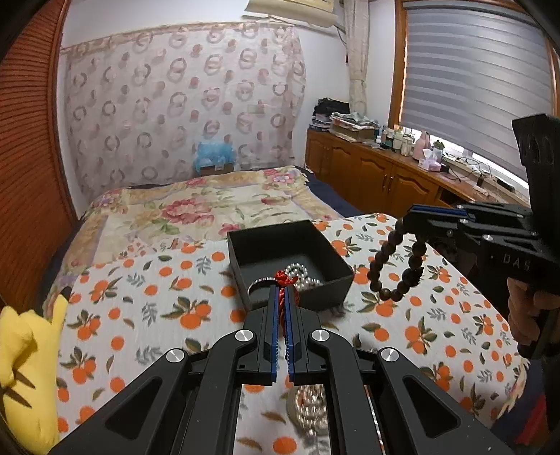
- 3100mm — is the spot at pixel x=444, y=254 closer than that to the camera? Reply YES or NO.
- YES.
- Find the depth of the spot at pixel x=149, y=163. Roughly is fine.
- 171cm.
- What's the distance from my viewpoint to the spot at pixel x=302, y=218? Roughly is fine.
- 102cm.
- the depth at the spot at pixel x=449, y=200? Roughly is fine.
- 106cm.
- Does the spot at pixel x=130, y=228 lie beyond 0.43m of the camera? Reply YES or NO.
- YES.
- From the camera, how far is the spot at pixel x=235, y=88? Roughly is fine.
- 171cm.
